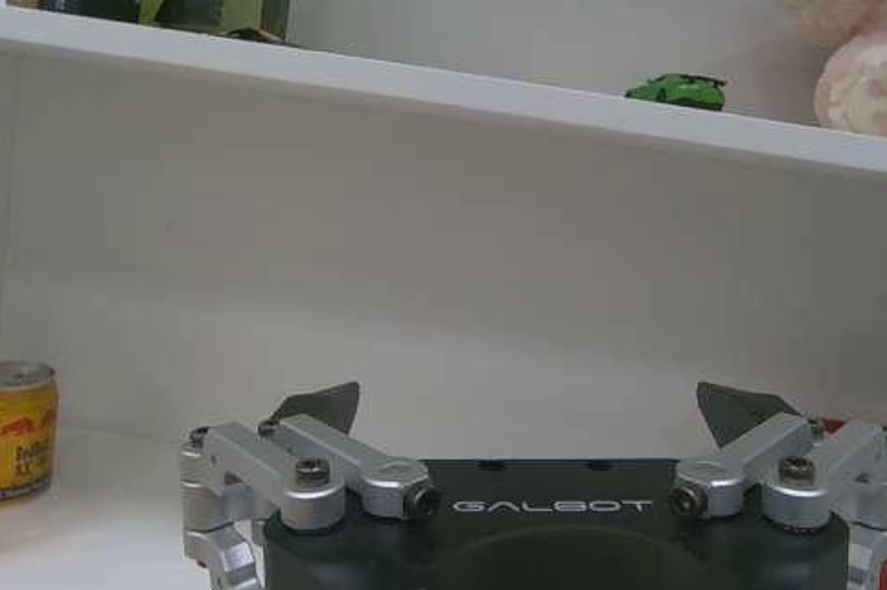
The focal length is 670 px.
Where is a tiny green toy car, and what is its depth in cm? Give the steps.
Pixel: (679, 90)
Edges: (640, 85), (724, 95)
Size in the image = sqrt((724 - 640)^2 + (95 - 85)^2) = 85 px
True size ≈ 5.0 cm
Distance from the camera = focal length * true size / size in the image = 670 * 5.0 / 85 = 39.4 cm
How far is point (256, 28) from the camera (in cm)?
43.4
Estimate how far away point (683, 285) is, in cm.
55.6
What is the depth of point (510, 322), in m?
0.562
